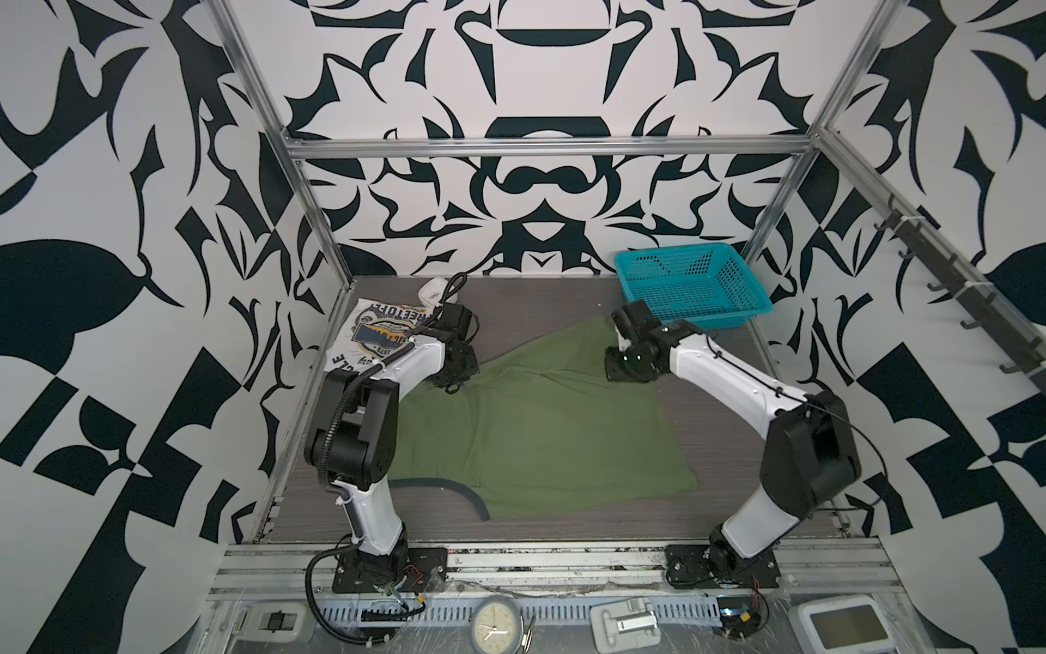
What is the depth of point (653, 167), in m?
1.022
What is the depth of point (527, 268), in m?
1.264
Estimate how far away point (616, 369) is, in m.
0.811
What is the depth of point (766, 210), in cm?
110.0
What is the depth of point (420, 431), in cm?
93.1
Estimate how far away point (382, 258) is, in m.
1.236
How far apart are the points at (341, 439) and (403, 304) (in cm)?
66.7
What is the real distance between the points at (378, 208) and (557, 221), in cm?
47.9
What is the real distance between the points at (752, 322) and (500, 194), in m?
0.803
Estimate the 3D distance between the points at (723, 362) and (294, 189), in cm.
103.2
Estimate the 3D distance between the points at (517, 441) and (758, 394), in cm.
52.8
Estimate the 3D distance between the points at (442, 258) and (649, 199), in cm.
60.7
